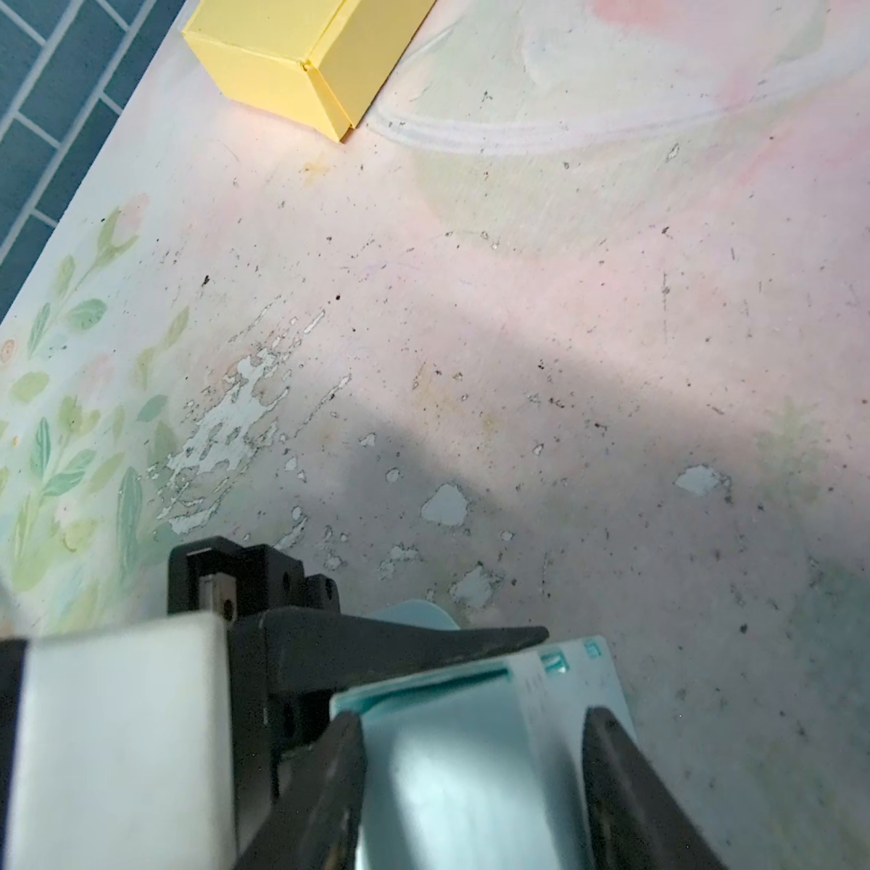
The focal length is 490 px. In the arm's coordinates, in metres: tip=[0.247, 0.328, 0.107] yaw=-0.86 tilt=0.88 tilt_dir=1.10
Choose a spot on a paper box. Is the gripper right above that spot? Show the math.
Paper box: at (467, 776)
Going straight down, the gripper lands at: (462, 736)
Error right in the picture ≈ 0.005 m
Error up in the picture ≈ -0.005 m
Picture right, in the arm's axes = (cos(yaw), sin(yaw)) = (cos(-0.86), sin(-0.86)) = (0.652, -0.758)
Picture up, in the arm's axes = (-sin(yaw), cos(yaw)) = (0.758, 0.652)
Move = error right × picture right + error up × picture up = 0.005 × (0.652, -0.758) + (-0.005) × (0.758, 0.652) = (-0.001, -0.007) m
Target = tip + move = (0.247, 0.328) + (-0.001, -0.007) = (0.246, 0.321) m
Length of the move = √((-0.001)² + (-0.007)²) = 0.007 m
Lined up (within 0.02 m)? 0.007 < 0.02, so yes
